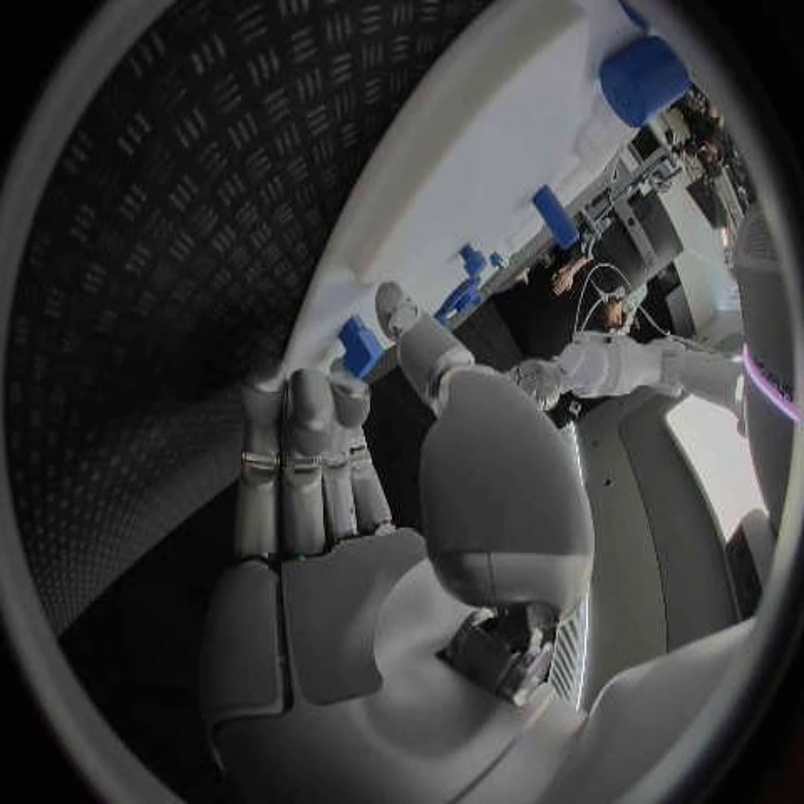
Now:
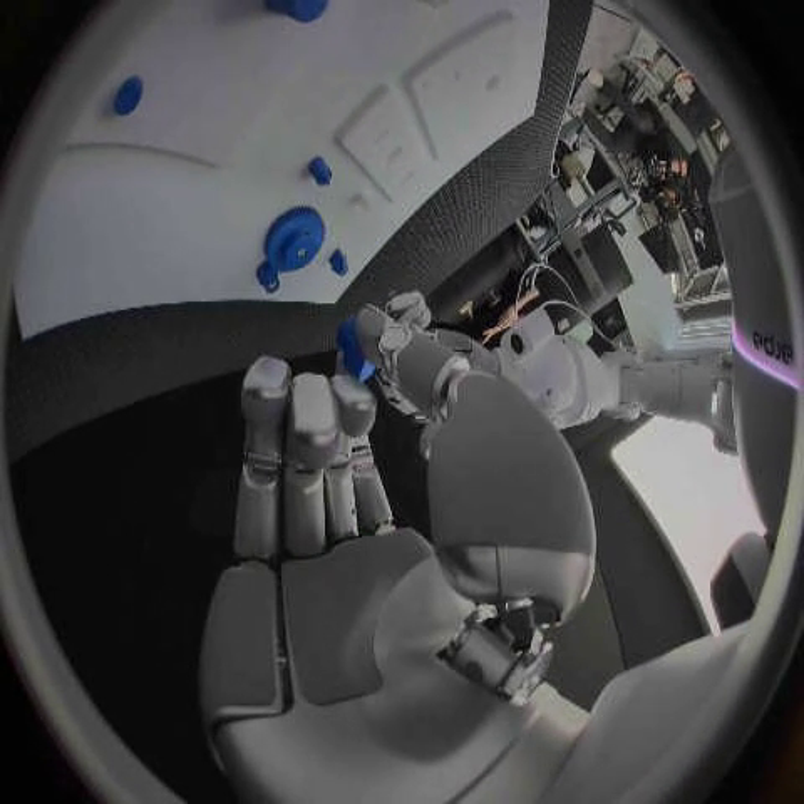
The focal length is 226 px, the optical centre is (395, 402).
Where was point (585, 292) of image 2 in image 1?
[639, 259]
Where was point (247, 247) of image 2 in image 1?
[436, 305]
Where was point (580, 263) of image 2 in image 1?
[633, 232]
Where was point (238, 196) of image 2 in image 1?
[450, 282]
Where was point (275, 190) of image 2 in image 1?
[466, 272]
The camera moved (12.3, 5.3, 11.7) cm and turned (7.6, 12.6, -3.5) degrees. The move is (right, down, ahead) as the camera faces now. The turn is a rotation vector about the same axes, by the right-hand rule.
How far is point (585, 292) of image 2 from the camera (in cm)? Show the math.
In image 1: (639, 259)
Lens distortion: too large to triangulate
Depth by eye ≈ 87.2 cm
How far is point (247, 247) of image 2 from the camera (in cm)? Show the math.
In image 1: (436, 305)
Lens distortion: too large to triangulate
Depth by eye ≈ 15.3 cm
